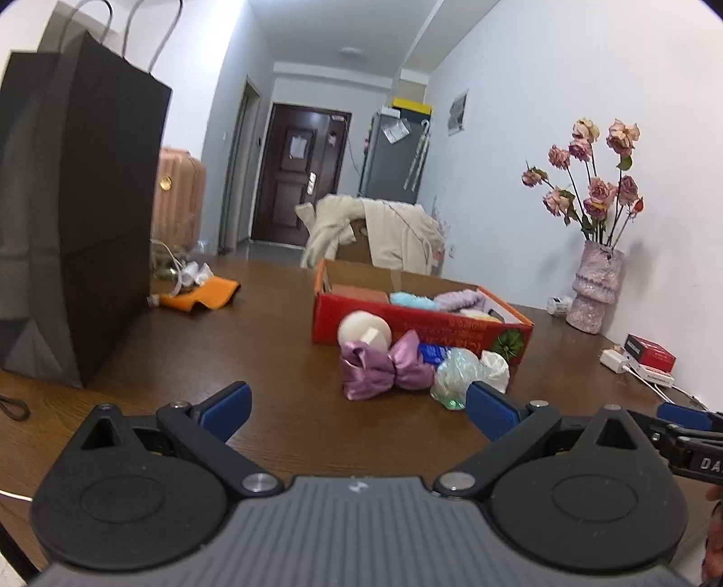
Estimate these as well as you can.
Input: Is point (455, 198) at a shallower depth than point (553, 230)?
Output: No
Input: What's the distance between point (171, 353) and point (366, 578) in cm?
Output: That's roughly 37.4 cm.
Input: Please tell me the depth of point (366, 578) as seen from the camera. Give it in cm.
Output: Its depth is about 3.6 cm.
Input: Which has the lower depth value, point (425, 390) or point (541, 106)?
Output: Point (425, 390) is closest.
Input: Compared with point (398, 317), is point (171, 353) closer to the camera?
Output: Yes
